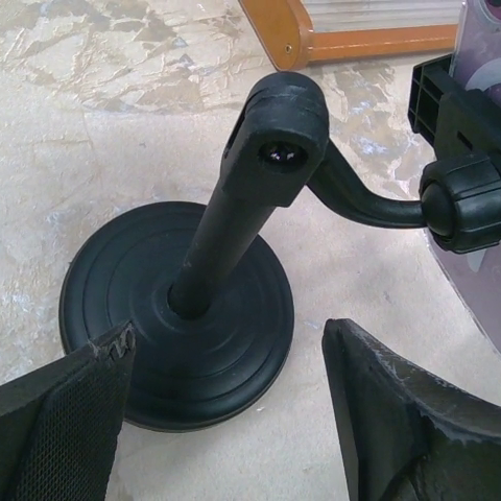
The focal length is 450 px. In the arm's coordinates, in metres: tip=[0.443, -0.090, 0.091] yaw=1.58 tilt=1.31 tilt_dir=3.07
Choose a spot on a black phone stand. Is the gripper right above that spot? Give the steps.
Black phone stand: at (179, 313)
Where the gripper would land: (205, 370)
Error right in the image ≈ -0.015 m
Error up in the image ≈ 0.023 m
Image right, in the arm's axes = (cos(yaw), sin(yaw)) = (cos(1.58), sin(1.58)) = (-0.009, 1.000)
Image up, in the arm's axes = (-sin(yaw), cos(yaw)) = (-1.000, -0.009)
Move = error right * image right + error up * image up = -0.015 * (-0.009, 1.000) + 0.023 * (-1.000, -0.009) = (-0.023, -0.015) m
Target = tip + move = (0.443, -0.090) + (-0.023, -0.015) = (0.420, -0.105) m
Distance to move = sqrt((-0.023)^2 + (-0.015)^2) = 0.027 m
Lined up (within 0.02 m)? 0.027 >= 0.02, so no
